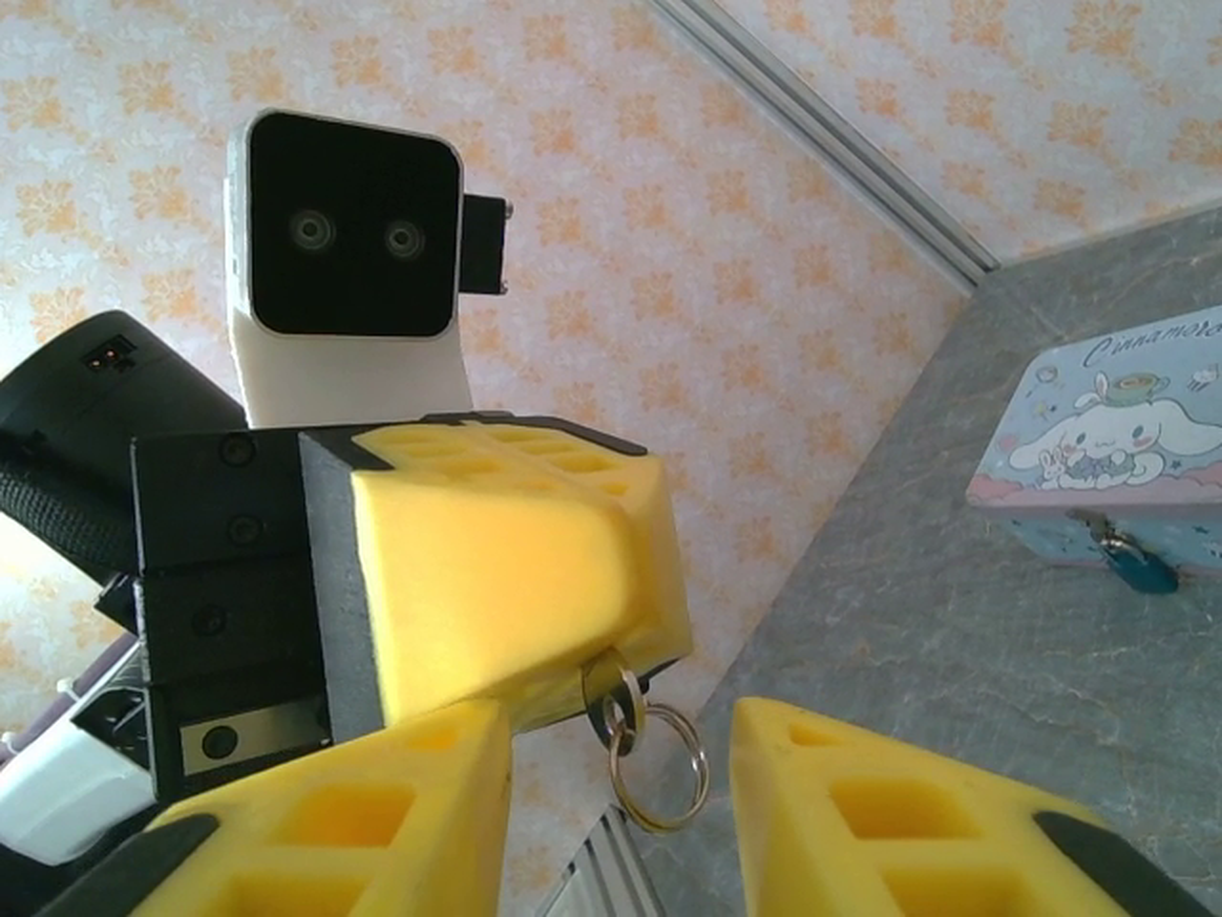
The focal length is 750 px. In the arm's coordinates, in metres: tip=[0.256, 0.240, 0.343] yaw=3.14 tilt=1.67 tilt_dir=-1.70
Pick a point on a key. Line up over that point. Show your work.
Key: at (613, 690)
Going straight down, the gripper lands at: (621, 733)
Error right in the image ~ 0.004 m
Error up in the image ~ 0.001 m
Image right, in the arm's axes = (cos(yaw), sin(yaw)) = (cos(3.14), sin(3.14)) = (-1.000, 0.002)
Image up, in the arm's axes = (-sin(yaw), cos(yaw)) = (-0.002, -1.000)
Move = error right * image right + error up * image up = 0.004 * (-1.000, 0.002) + 0.001 * (-0.002, -1.000) = (-0.004, -0.001) m
Target = tip + move = (0.256, 0.240) + (-0.004, -0.001) = (0.252, 0.239) m
Length of the move = sqrt((-0.004)**2 + (-0.001)**2) = 0.004 m
Lined up before moving (within 0.02 m)? 0.004 < 0.02, so yes
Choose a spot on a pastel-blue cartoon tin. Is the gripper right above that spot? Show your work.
Pastel-blue cartoon tin: at (1108, 444)
Going straight down, the gripper lands at: (621, 733)
Error right in the image ~ 0.129 m
Error up in the image ~ 0.315 m
Image right, in the arm's axes = (cos(yaw), sin(yaw)) = (cos(3.14), sin(3.14)) = (-1.000, 0.002)
Image up, in the arm's axes = (-sin(yaw), cos(yaw)) = (-0.002, -1.000)
Move = error right * image right + error up * image up = 0.129 * (-1.000, 0.002) + 0.315 * (-0.002, -1.000) = (-0.130, -0.315) m
Target = tip + move = (0.256, 0.240) + (-0.130, -0.315) = (0.126, -0.075) m
Length of the move = sqrt((-0.130)**2 + (-0.315)**2) = 0.341 m
Lined up (within 0.02 m)? 0.341 >= 0.02, so no
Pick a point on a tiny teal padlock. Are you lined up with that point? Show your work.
Tiny teal padlock: at (1138, 560)
Going straight down, the gripper lands at: (621, 733)
Error right in the image ~ 0.092 m
Error up in the image ~ 0.295 m
Image right, in the arm's axes = (cos(yaw), sin(yaw)) = (cos(3.14), sin(3.14)) = (-1.000, 0.002)
Image up, in the arm's axes = (-sin(yaw), cos(yaw)) = (-0.002, -1.000)
Move = error right * image right + error up * image up = 0.092 * (-1.000, 0.002) + 0.295 * (-0.002, -1.000) = (-0.093, -0.295) m
Target = tip + move = (0.256, 0.240) + (-0.093, -0.295) = (0.163, -0.055) m
Length of the move = sqrt((-0.093)**2 + (-0.295)**2) = 0.309 m
Lined up (within 0.02 m)? 0.309 >= 0.02, so no
